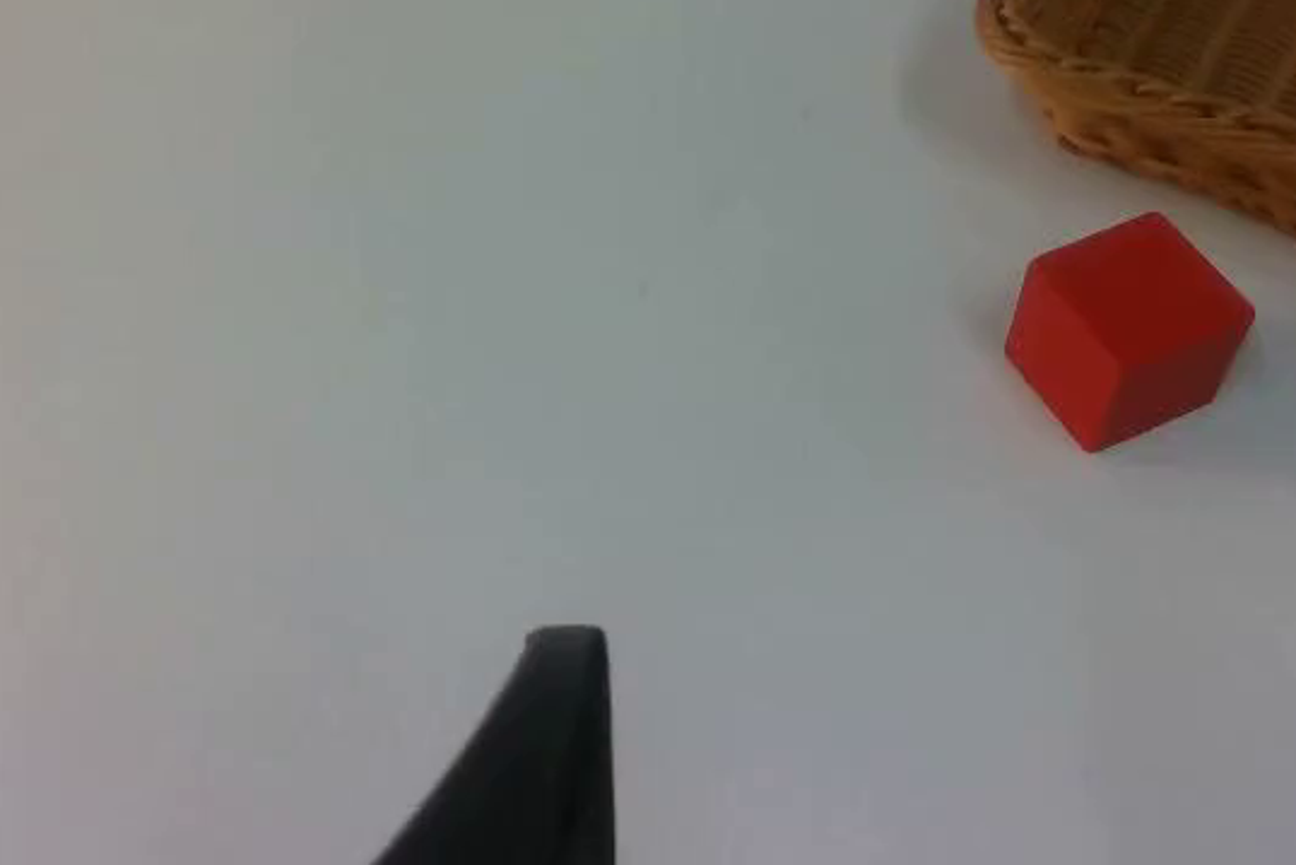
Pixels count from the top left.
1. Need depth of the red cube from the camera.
0.44 m
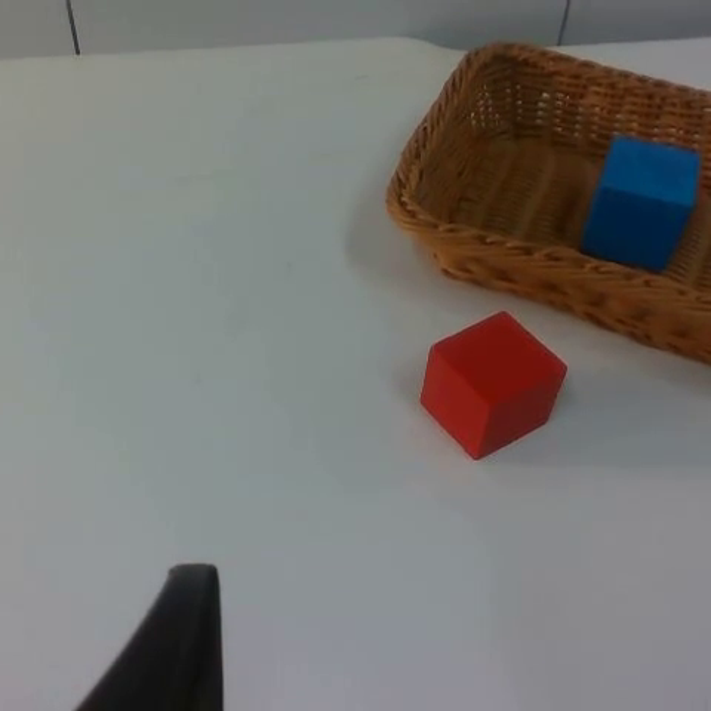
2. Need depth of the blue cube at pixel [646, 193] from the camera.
0.51 m
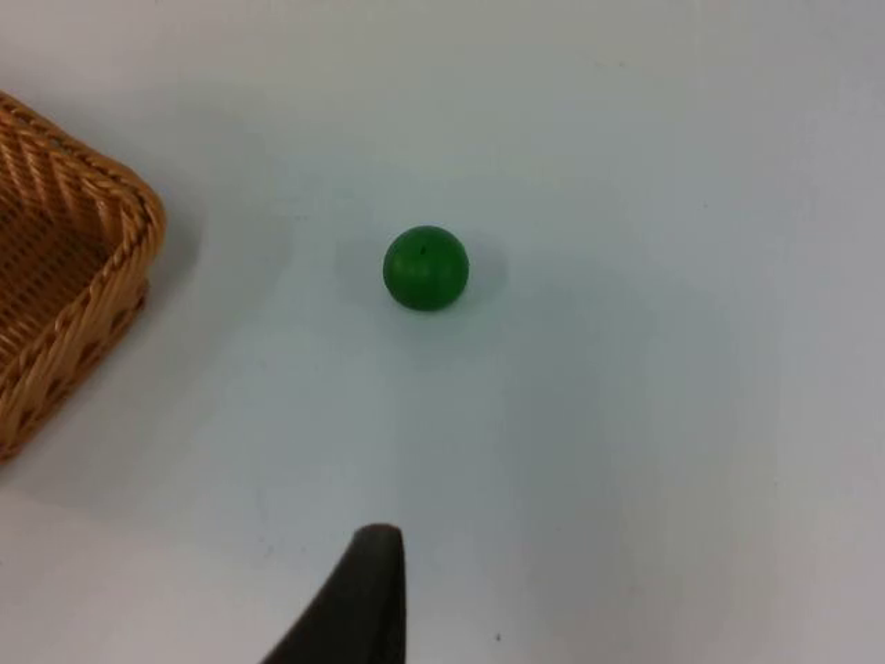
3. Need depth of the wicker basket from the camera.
0.45 m
